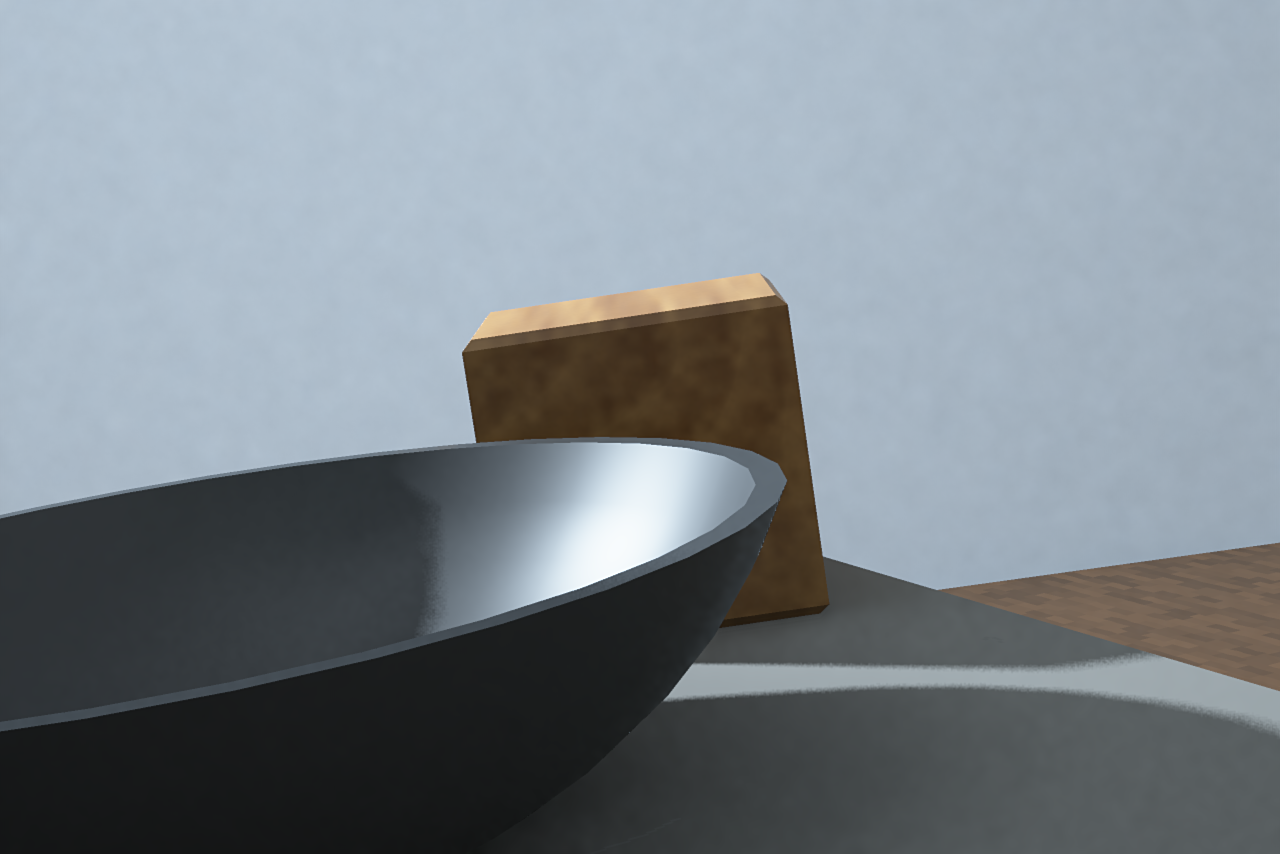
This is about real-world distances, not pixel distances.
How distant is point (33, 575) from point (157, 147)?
3026 mm

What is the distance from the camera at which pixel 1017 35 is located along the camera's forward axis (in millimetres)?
3157

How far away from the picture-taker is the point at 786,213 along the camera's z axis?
125.96 inches

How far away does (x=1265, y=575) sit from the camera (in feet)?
10.072

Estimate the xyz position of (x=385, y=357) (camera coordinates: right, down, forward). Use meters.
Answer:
(-0.357, -0.097, 3.242)

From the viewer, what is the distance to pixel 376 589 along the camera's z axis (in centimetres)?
27.0

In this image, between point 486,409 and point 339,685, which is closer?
point 339,685

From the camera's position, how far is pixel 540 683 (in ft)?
0.594

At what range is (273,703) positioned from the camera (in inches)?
6.59

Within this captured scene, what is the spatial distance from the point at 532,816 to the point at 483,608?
0.043m

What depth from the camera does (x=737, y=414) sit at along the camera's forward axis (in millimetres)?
284

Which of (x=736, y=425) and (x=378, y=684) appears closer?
(x=378, y=684)

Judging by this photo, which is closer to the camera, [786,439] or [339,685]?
[339,685]

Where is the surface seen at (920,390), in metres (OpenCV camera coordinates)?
(0.392, -0.051, 3.230)

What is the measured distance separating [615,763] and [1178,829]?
65 mm

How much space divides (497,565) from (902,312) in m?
2.980

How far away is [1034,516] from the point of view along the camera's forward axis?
10.665ft

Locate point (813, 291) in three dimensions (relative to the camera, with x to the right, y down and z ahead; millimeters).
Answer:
(241, -188, 3214)

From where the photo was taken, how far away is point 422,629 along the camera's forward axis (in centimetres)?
26.4

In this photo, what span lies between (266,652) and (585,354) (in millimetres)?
53

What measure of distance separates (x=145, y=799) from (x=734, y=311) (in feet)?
0.426
